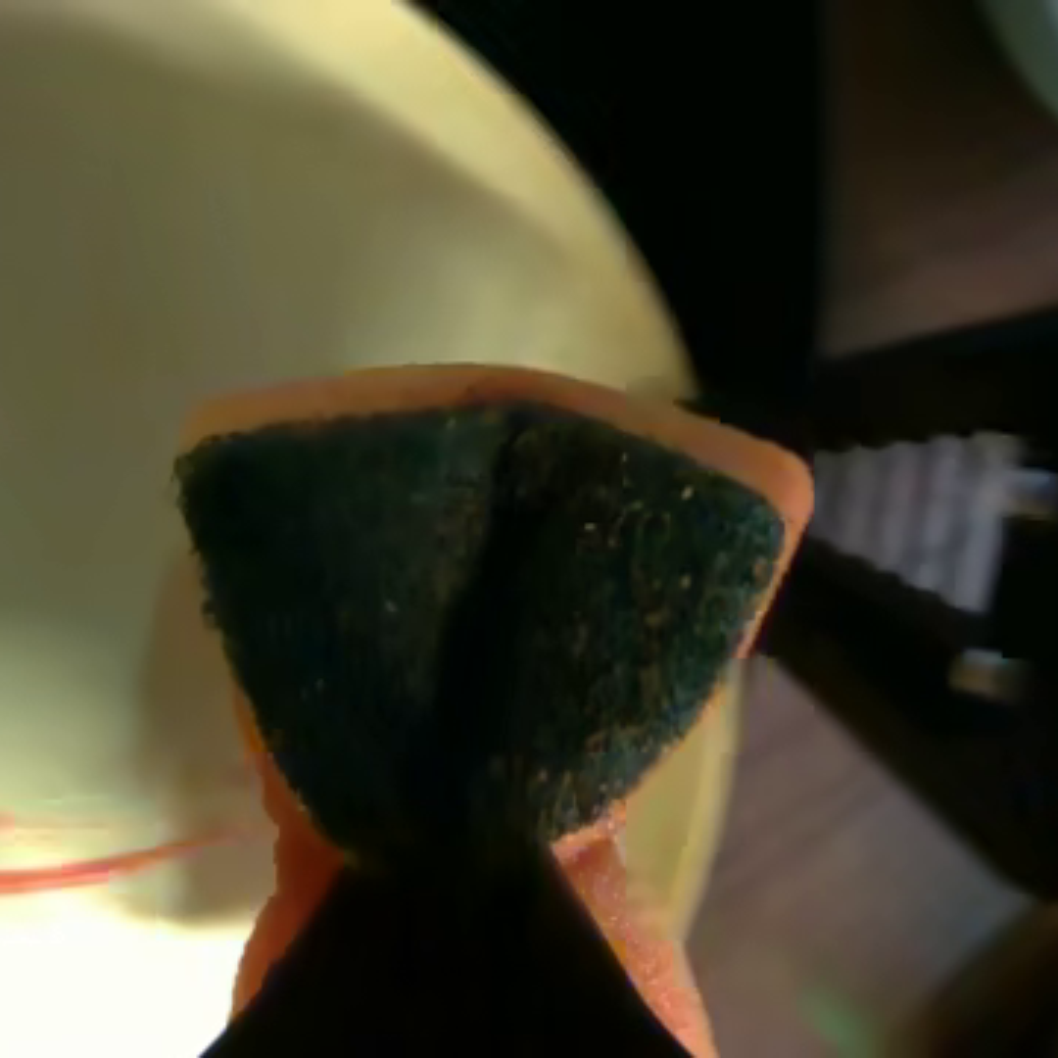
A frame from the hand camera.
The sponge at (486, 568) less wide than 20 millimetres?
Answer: Nope.
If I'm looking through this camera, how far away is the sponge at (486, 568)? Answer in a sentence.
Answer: The distance between the lens and the sponge at (486, 568) is 74 millimetres.
